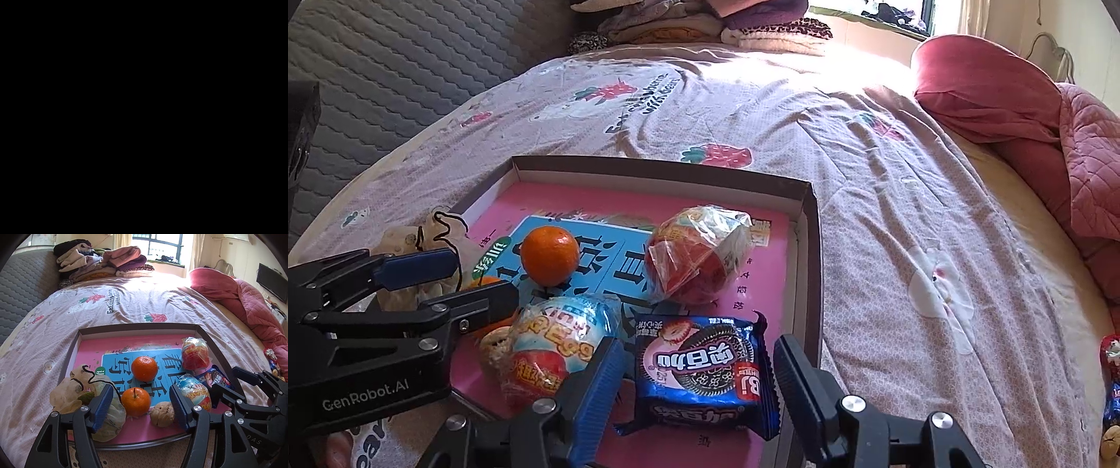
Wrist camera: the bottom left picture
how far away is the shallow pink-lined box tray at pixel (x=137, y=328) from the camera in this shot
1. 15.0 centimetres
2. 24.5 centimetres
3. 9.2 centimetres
2
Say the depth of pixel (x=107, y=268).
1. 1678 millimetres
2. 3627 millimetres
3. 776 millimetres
3
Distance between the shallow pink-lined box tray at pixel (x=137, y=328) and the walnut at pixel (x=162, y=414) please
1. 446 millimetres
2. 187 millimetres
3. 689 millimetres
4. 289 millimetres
2
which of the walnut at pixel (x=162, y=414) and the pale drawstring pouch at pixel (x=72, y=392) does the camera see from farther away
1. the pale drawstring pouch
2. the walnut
2
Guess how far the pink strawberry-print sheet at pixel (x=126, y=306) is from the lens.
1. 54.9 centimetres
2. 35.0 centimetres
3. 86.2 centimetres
2
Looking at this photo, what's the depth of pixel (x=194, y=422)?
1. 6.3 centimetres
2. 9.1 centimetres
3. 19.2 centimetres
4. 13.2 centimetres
1
